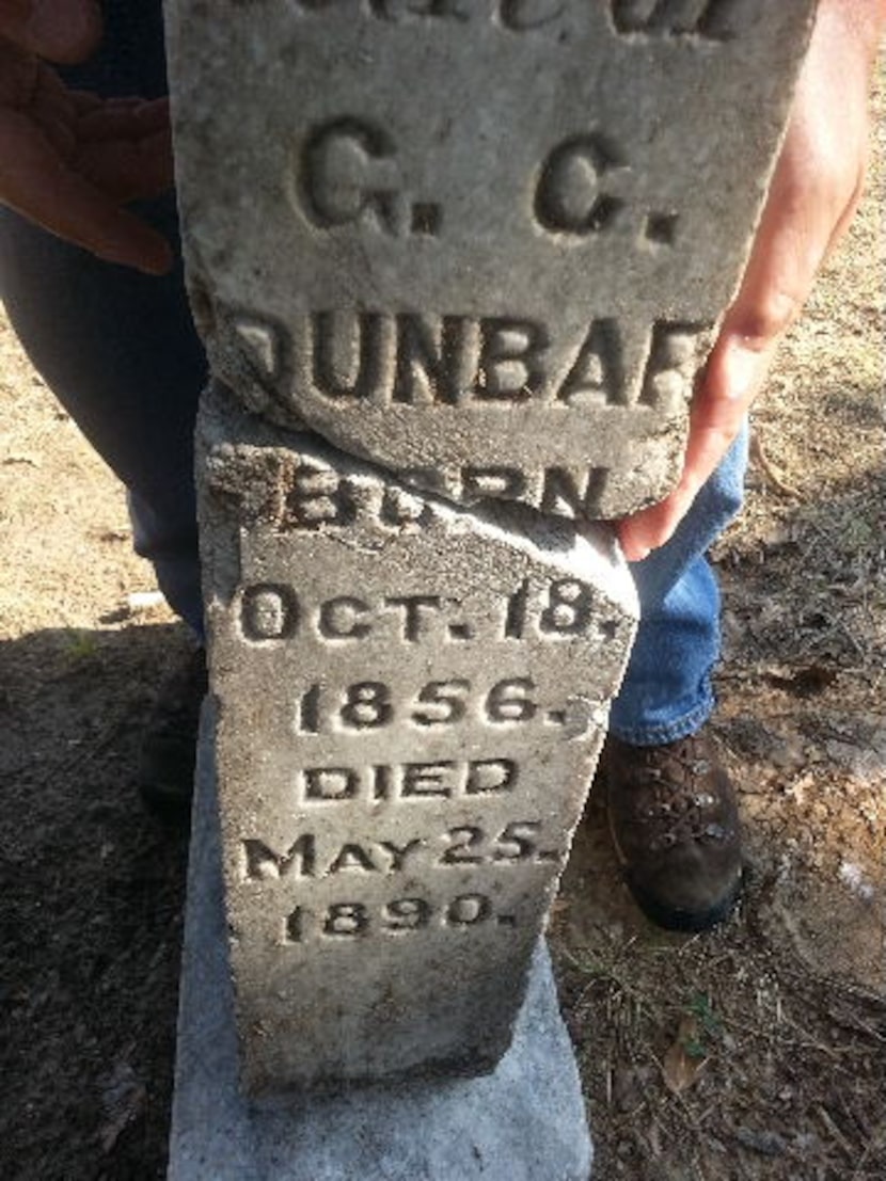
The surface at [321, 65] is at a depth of 99.5 centimeters.
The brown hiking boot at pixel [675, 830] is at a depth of 178.8 centimeters.
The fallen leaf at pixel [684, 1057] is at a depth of 168.9 centimeters.
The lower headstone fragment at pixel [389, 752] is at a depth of 126.3 centimeters.
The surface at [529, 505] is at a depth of 116.7 centimeters.
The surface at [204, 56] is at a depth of 99.1 centimeters.
